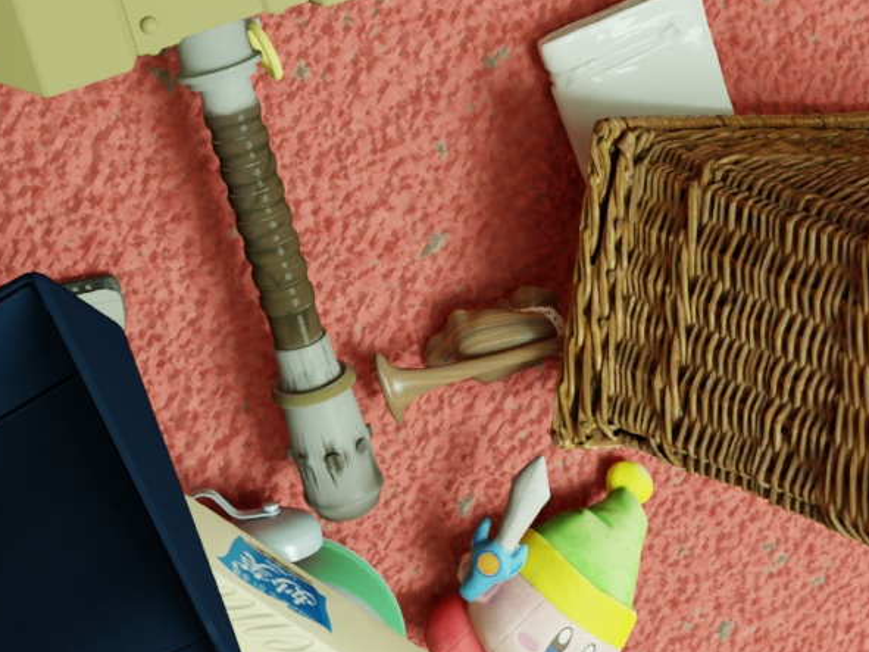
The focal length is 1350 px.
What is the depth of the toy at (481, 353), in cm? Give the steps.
Opposite edges: (380, 386), (559, 312)
Real size: about 9.7 cm
Size in the image = sqrt((559 - 380)^2 + (386 - 312)^2) = 194 px
Distance = focal length * real size / size in the image = 1350 * 9.7 / 194 = 67.5 cm
